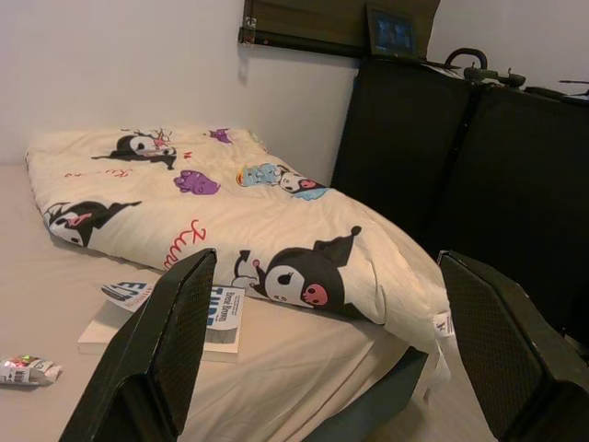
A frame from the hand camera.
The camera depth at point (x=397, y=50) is 142.4 centimetres.
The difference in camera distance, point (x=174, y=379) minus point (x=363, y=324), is -52.9 centimetres.
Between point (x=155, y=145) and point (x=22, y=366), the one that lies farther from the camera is point (x=155, y=145).
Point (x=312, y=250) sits 60.0 centimetres from the camera.
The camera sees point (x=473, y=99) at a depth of 110.8 centimetres.
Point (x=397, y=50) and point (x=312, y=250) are 113.7 centimetres apart.
